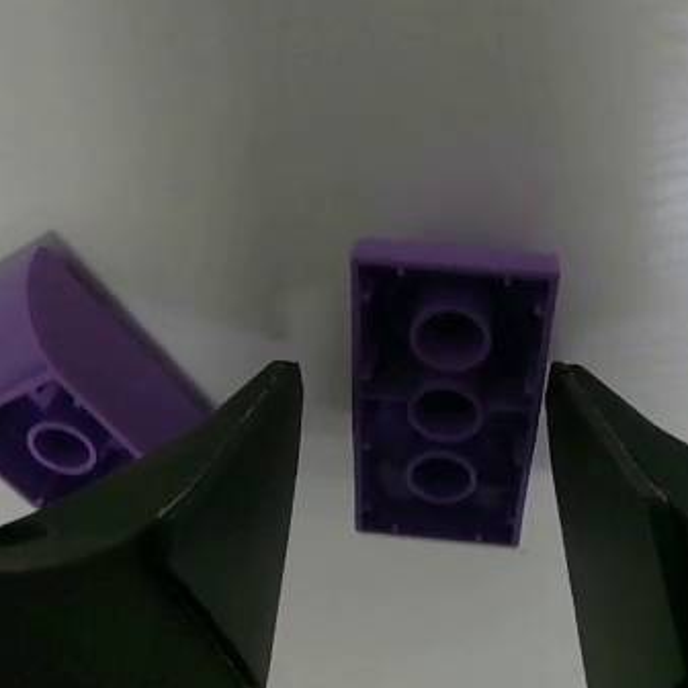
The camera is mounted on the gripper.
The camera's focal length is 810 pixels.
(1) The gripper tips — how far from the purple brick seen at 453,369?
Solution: 14 mm.
